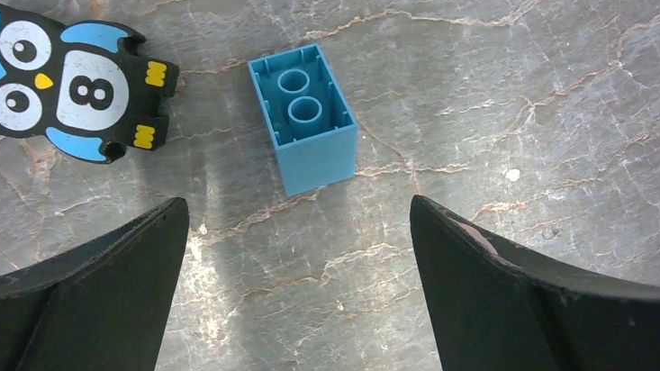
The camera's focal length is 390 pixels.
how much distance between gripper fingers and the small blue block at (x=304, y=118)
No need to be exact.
0.04 m

